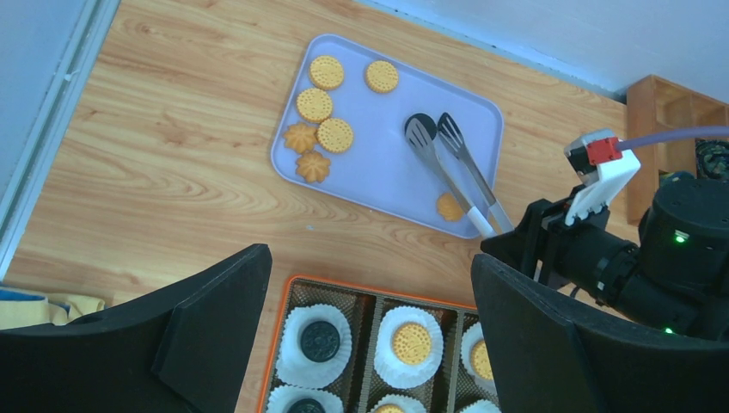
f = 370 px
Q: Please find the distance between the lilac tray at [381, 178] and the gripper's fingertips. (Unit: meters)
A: 0.356 meters
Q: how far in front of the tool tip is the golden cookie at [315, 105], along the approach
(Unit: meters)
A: 0.333 meters
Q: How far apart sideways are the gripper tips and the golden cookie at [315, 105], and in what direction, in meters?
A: left: 0.079 meters
